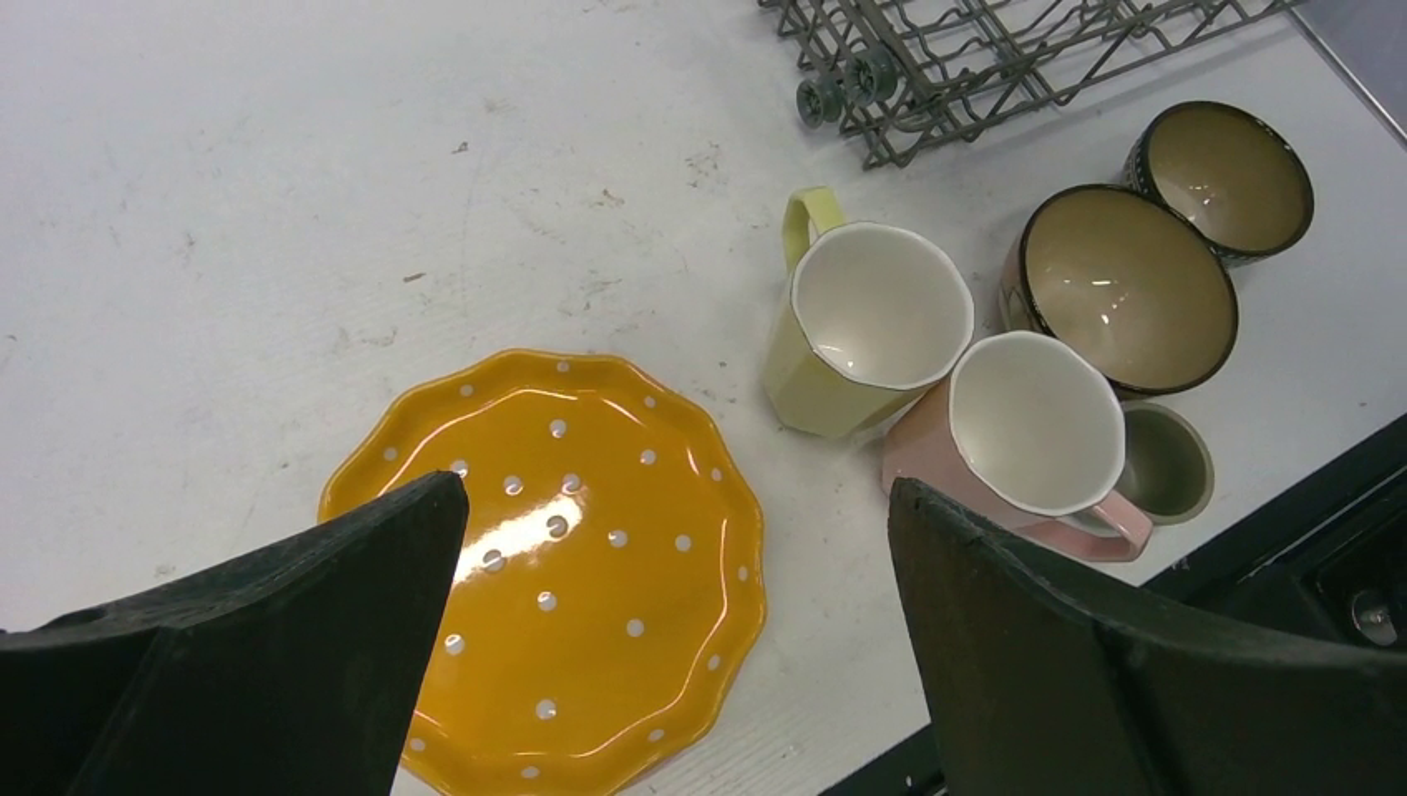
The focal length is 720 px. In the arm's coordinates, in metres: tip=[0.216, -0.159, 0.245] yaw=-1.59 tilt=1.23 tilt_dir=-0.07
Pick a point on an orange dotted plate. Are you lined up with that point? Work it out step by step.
Orange dotted plate: at (608, 604)
Going straight down, the gripper lands at: (629, 582)
Offset right in the image: about -0.009 m
Offset up in the image: about -0.010 m
Image right, in the arm's axes = (cos(yaw), sin(yaw)) = (cos(-1.59), sin(-1.59)) = (-0.019, -1.000)
Image up, in the arm's axes = (-sin(yaw), cos(yaw)) = (1.000, -0.019)
Move = offset right * image right + offset up * image up = -0.009 * (-0.019, -1.000) + (-0.010) * (1.000, -0.019) = (-0.010, 0.009) m
New position = tip + move = (0.216, -0.159) + (-0.010, 0.009) = (0.206, -0.150) m
Length of the move = sqrt((-0.010)^2 + 0.009^2) = 0.013 m
Lined up (within 0.02 m)? 0.013 < 0.02, so yes
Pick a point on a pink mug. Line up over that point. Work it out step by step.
Pink mug: at (1009, 438)
Going straight down, the gripper lands at: (629, 582)
Offset right in the image: about 0.177 m
Offset up in the image: about 0.067 m
Image right, in the arm's axes = (cos(yaw), sin(yaw)) = (cos(-1.59), sin(-1.59)) = (-0.019, -1.000)
Image up, in the arm's axes = (-sin(yaw), cos(yaw)) = (1.000, -0.019)
Move = offset right * image right + offset up * image up = 0.177 * (-0.019, -1.000) + 0.067 * (1.000, -0.019) = (0.064, -0.178) m
New position = tip + move = (0.216, -0.159) + (0.064, -0.178) = (0.280, -0.337) m
Length of the move = sqrt(0.064^2 + (-0.178)^2) = 0.189 m
Lined up before the move (within 0.02 m)? 0.189 >= 0.02, so no
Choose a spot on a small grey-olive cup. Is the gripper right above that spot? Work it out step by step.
Small grey-olive cup: at (1170, 476)
Going straight down, the gripper lands at: (629, 582)
Offset right in the image: about 0.299 m
Offset up in the image: about 0.065 m
Image right, in the arm's axes = (cos(yaw), sin(yaw)) = (cos(-1.59), sin(-1.59)) = (-0.019, -1.000)
Image up, in the arm's axes = (-sin(yaw), cos(yaw)) = (1.000, -0.019)
Move = offset right * image right + offset up * image up = 0.299 * (-0.019, -1.000) + 0.065 * (1.000, -0.019) = (0.059, -0.300) m
New position = tip + move = (0.216, -0.159) + (0.059, -0.300) = (0.275, -0.459) m
Length of the move = sqrt(0.059^2 + (-0.300)^2) = 0.306 m
Lined up (within 0.02 m)? 0.306 >= 0.02, so no
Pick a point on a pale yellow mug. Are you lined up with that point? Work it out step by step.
Pale yellow mug: at (871, 332)
Going straight down, the gripper lands at: (629, 582)
Offset right in the image: about 0.109 m
Offset up in the image: about 0.115 m
Image right, in the arm's axes = (cos(yaw), sin(yaw)) = (cos(-1.59), sin(-1.59)) = (-0.019, -1.000)
Image up, in the arm's axes = (-sin(yaw), cos(yaw)) = (1.000, -0.019)
Move = offset right * image right + offset up * image up = 0.109 * (-0.019, -1.000) + 0.115 * (1.000, -0.019) = (0.113, -0.111) m
New position = tip + move = (0.216, -0.159) + (0.113, -0.111) = (0.329, -0.270) m
Length of the move = sqrt(0.113^2 + (-0.111)^2) = 0.158 m
Lined up (within 0.02 m)? 0.158 >= 0.02, so no
